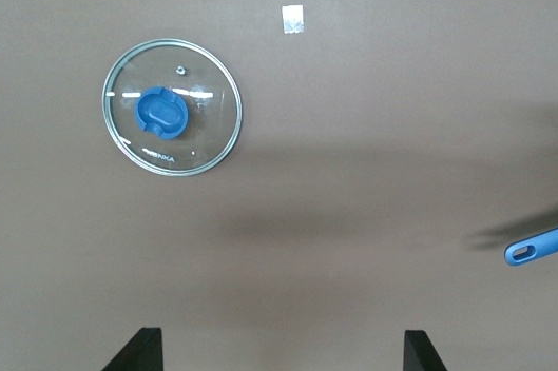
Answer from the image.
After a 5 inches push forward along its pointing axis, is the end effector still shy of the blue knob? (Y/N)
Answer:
Y.
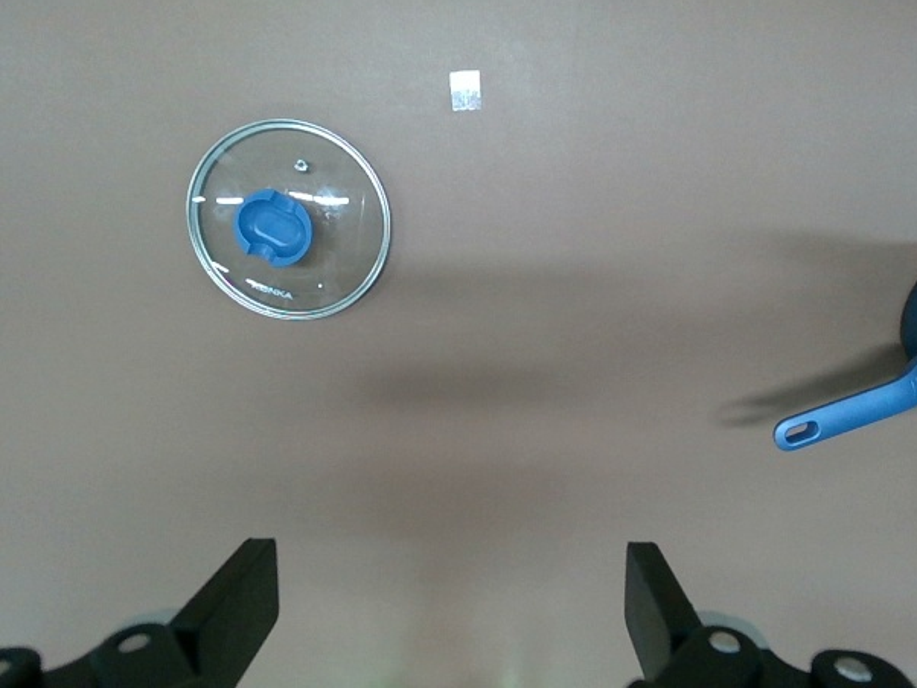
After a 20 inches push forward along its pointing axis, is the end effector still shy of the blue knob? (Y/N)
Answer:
N.
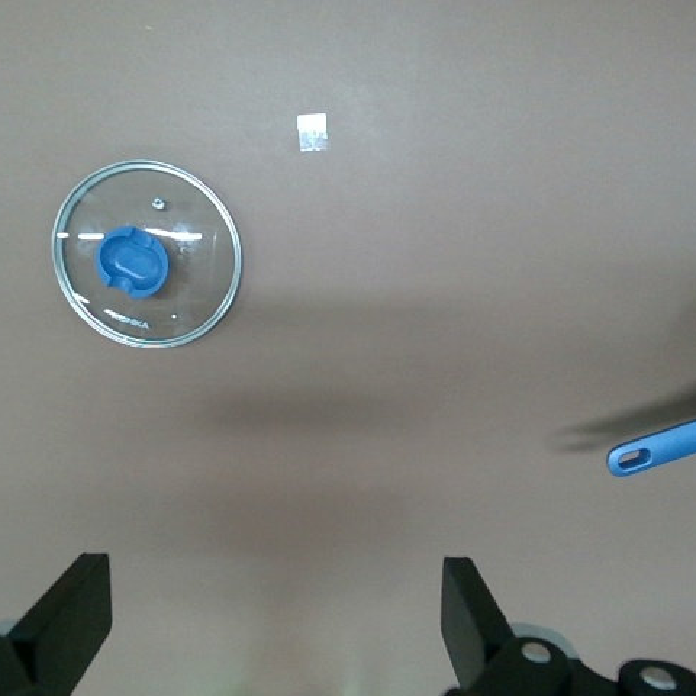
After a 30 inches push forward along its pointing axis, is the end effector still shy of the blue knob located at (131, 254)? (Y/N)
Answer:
N.
